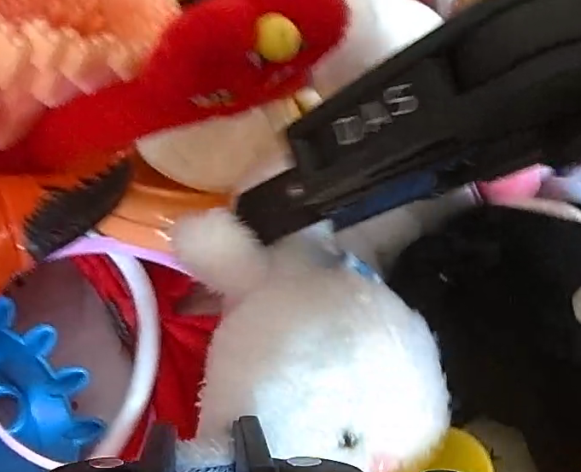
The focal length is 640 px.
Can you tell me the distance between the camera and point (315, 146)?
0.141 m

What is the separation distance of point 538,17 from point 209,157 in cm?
15.3

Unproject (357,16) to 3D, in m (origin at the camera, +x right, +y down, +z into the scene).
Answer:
(0.026, -0.082, 0.229)

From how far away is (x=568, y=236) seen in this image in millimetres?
228

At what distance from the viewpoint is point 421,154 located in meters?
0.128

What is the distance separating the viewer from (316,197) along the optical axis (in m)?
0.145

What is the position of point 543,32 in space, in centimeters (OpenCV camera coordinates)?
(4.5, -3.6, 10.3)

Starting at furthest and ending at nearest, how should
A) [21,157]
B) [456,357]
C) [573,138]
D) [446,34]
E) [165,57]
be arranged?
[456,357] > [21,157] > [165,57] > [573,138] > [446,34]

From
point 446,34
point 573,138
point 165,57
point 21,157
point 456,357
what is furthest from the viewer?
point 456,357

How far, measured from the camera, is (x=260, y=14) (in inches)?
6.94

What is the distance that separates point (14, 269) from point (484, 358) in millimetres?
172

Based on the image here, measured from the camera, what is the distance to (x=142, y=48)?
20.0cm

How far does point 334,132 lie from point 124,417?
0.137 m

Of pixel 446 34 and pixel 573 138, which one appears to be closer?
pixel 446 34

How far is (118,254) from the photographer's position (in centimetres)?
25.8

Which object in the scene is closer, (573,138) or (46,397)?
(573,138)

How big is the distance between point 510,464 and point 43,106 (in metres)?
0.239

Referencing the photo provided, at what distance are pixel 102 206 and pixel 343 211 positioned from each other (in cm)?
10.2

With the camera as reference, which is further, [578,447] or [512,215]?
[512,215]

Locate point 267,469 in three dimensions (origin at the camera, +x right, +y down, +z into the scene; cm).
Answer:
(-0.3, 3.9, 10.2)

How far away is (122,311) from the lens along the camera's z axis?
25.4 centimetres

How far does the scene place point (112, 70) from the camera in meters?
0.198

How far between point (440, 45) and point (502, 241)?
0.132m
